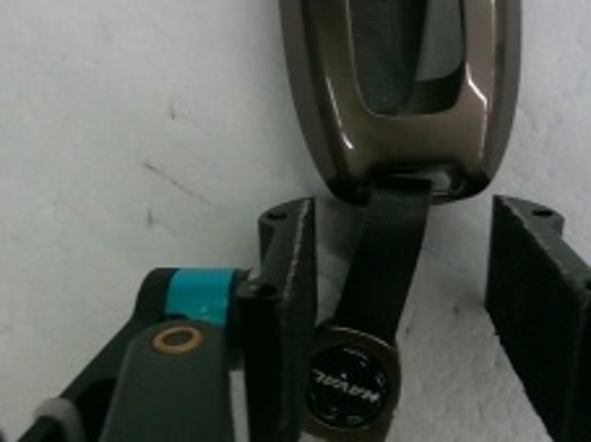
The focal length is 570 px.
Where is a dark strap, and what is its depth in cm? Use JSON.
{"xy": [386, 256], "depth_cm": 9.9}
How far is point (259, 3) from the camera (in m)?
0.111
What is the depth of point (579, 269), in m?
0.071
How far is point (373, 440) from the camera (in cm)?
10.4
